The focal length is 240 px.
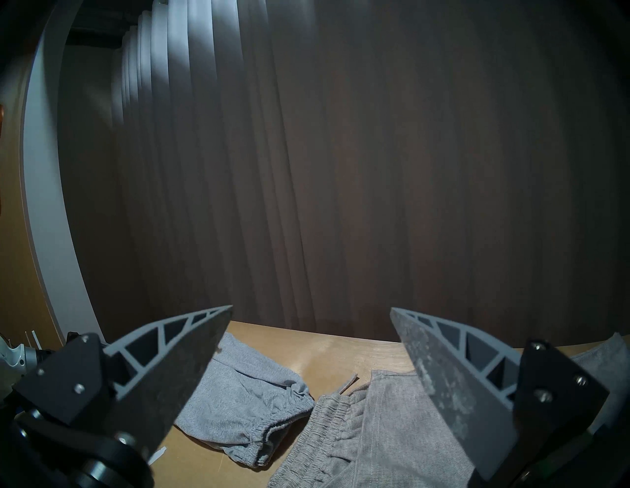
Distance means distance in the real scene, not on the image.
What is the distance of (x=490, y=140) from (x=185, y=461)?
1043 millimetres

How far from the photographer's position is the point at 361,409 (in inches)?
11.22

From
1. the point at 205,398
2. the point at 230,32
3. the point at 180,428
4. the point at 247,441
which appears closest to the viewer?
the point at 247,441

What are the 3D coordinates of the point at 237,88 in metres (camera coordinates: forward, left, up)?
(1.093, 0.364, 0.754)

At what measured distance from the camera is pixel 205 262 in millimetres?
1478

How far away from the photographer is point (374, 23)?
75.4 cm

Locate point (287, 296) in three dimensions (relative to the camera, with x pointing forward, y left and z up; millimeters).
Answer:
(1214, 122, -272)

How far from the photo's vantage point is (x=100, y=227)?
1754 mm

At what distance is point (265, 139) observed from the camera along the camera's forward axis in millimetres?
1075

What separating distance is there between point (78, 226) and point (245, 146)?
1651 mm

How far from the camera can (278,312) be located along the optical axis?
1.274m

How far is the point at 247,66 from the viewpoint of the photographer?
3.399ft

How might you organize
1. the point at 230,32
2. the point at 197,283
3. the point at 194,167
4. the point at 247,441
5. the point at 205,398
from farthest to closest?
the point at 197,283
the point at 194,167
the point at 230,32
the point at 205,398
the point at 247,441

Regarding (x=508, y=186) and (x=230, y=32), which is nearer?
(x=508, y=186)

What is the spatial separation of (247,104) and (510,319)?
1423 millimetres

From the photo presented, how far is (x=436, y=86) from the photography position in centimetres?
72.0

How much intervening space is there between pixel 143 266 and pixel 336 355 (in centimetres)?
210.4

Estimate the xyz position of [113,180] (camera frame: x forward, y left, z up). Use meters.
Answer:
(1.855, 1.735, 0.547)

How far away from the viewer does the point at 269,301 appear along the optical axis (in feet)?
4.215

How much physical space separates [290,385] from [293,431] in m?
0.067

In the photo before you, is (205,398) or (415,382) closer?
(415,382)

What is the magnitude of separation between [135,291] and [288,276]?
167.2cm
